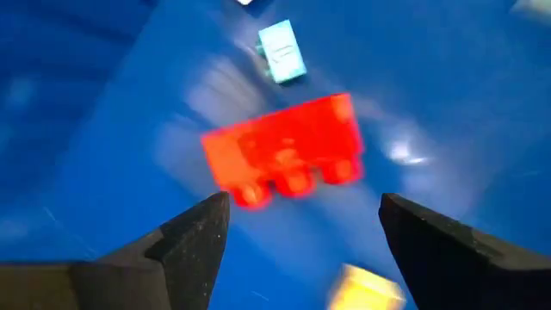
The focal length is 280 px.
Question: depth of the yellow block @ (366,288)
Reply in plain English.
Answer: The depth at the yellow block @ (366,288) is 20.9 centimetres.

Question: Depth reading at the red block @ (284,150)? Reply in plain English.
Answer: From the lens, the red block @ (284,150) is about 18.1 centimetres away.

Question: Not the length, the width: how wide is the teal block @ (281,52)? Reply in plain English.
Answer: From the image, the width of the teal block @ (281,52) is estimated at 2.3 centimetres.

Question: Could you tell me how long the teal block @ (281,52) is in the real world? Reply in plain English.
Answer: The length of the teal block @ (281,52) is about 3.8 centimetres.

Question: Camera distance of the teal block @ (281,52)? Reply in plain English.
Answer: The estimated depth of the teal block @ (281,52) from the camera is 18.8 centimetres.

